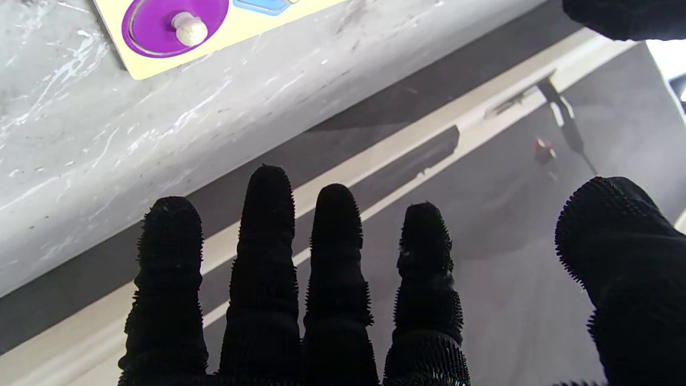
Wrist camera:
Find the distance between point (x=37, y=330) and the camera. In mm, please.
Approx. 368 millimetres

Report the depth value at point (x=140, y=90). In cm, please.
Approx. 18.4 centimetres

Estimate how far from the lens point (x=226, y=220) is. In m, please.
Approx. 0.473 metres

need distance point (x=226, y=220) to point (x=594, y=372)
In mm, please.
Approx. 775 millimetres

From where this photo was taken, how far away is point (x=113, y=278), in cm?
Approx. 40.4 centimetres

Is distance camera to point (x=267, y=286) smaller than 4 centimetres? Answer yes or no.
No

